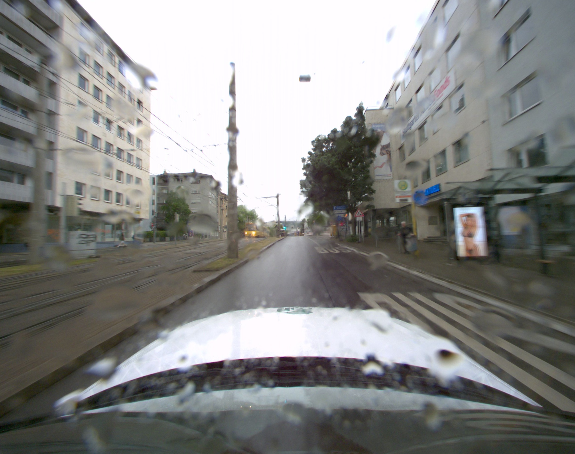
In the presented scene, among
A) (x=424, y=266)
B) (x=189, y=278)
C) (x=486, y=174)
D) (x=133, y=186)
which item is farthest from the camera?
(x=133, y=186)

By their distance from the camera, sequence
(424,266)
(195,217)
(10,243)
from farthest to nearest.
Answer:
(195,217), (10,243), (424,266)

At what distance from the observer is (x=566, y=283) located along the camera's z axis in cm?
461

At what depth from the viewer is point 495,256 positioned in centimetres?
876

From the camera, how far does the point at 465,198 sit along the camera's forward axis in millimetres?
7496

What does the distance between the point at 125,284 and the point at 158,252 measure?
10.1 metres

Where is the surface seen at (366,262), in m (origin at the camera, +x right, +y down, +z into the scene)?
(3.11, 1.52, 8.96)

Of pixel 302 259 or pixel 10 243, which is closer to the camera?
pixel 302 259

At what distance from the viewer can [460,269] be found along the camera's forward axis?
631 cm

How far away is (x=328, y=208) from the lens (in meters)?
32.3

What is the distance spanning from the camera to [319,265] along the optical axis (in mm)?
8110

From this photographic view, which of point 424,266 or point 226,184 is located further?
point 226,184

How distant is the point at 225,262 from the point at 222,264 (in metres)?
0.45

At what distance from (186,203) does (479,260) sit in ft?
185

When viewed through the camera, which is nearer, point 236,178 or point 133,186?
point 236,178

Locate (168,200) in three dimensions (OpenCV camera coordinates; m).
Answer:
(-29.25, -5.99, 51.12)

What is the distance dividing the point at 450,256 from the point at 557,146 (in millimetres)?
6028

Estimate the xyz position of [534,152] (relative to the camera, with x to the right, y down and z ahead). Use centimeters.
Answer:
(1193, -355, 1054)

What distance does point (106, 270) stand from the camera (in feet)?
26.2

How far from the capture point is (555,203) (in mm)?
10349

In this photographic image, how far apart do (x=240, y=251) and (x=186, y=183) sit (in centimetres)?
5381

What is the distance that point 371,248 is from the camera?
12.6m

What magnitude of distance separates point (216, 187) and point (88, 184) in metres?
49.4
